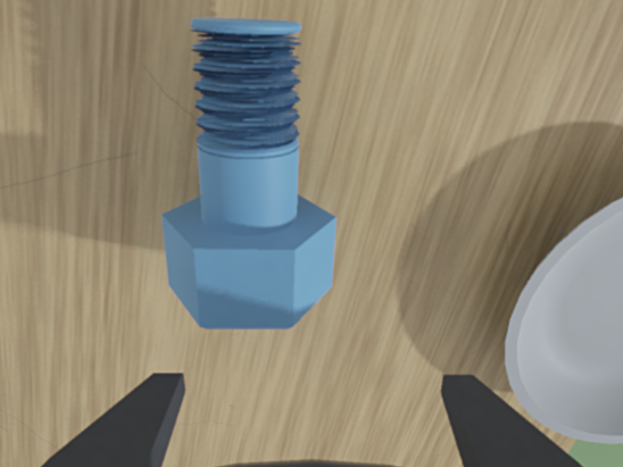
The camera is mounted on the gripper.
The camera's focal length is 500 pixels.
* **which nearer the bolt located at (248, 188) vs the spot at pixel (25, 450):** the bolt located at (248, 188)
* **the bowl located at (600, 326) camera range:** 13.4 centimetres
* **distant one of the spot at pixel (105, 103), the spot at pixel (191, 350):** the spot at pixel (191, 350)
* **d(the bowl located at (600, 326), the spot at pixel (501, 197)):** 4.9 centimetres
* **sensor-to-spot at pixel (482, 52) distance:** 10.7 centimetres
* **the spot at pixel (94, 82) depth:** 10.5 centimetres
* **spatial distance the spot at pixel (105, 103) to the bolt located at (248, 188):** 4.2 centimetres
* **the spot at pixel (501, 197) distance from viewpoint:** 12.1 centimetres
